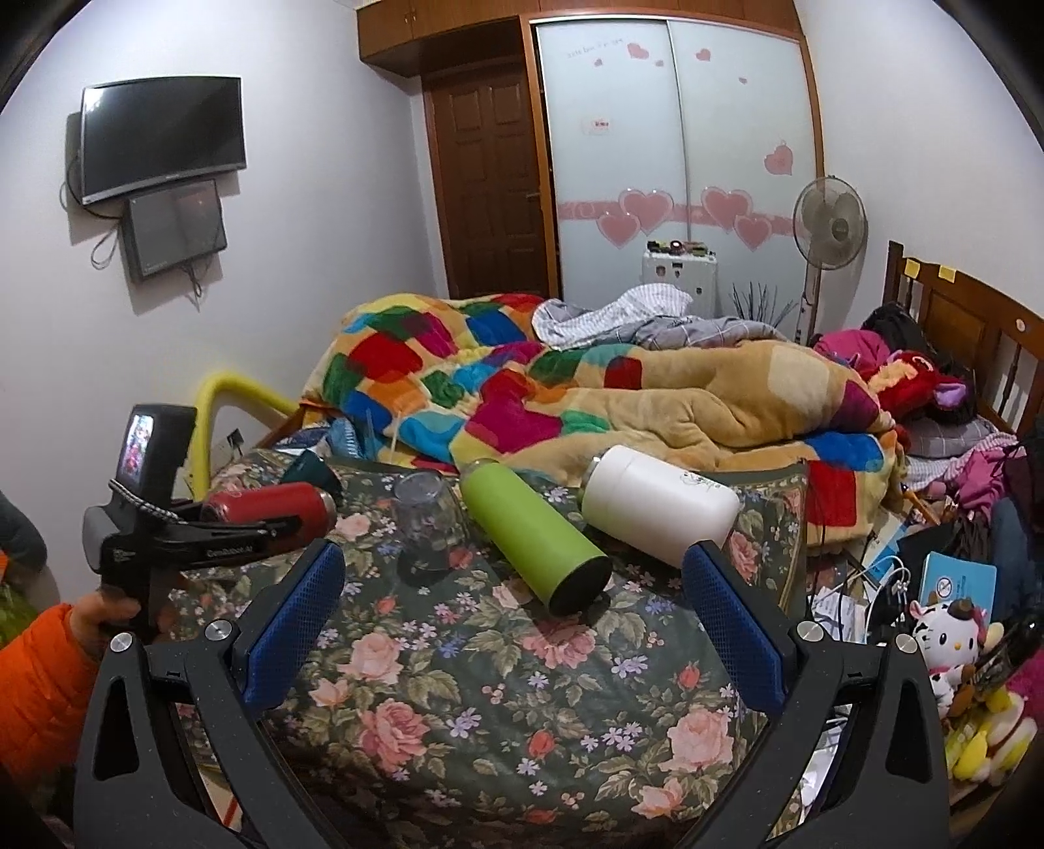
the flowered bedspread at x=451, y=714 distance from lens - 25 cm
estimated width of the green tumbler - 6 cm
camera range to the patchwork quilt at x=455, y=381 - 93 cm
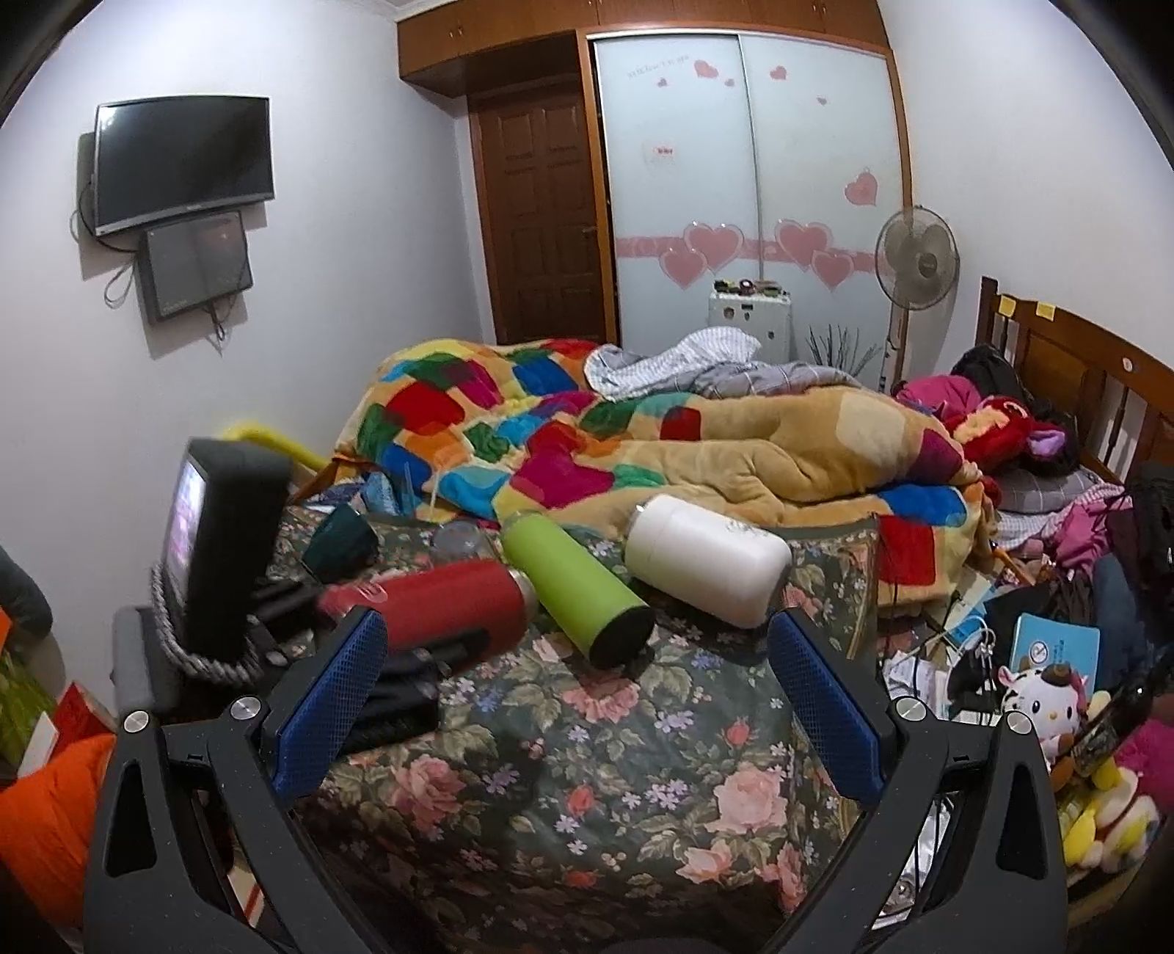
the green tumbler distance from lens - 33 cm
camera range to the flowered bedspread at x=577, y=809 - 25 cm
